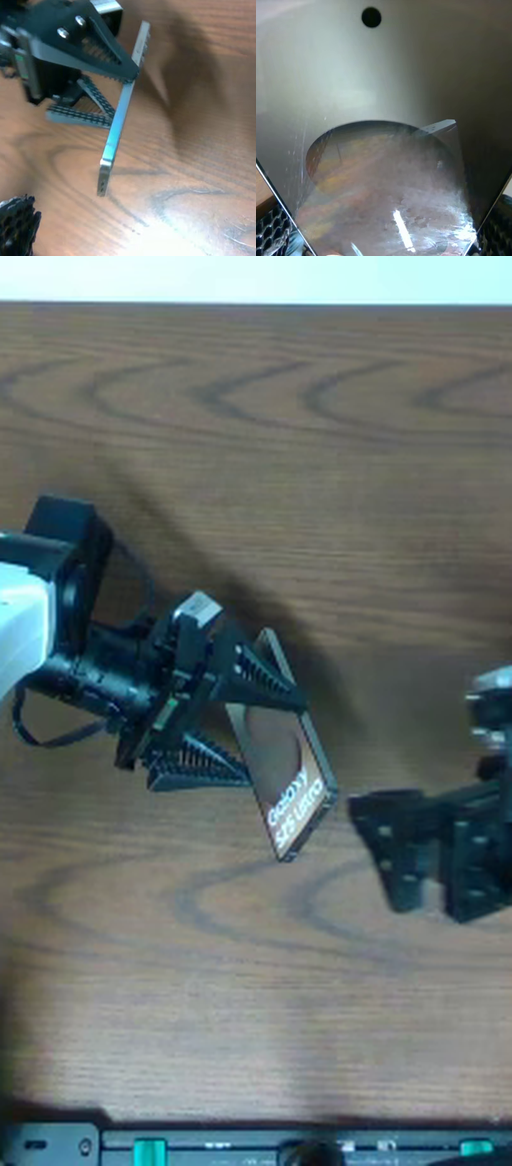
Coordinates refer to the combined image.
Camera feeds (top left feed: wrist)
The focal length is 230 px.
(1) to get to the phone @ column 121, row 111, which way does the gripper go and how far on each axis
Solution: 14 millimetres to the left / 8 millimetres up / 89 millimetres forward
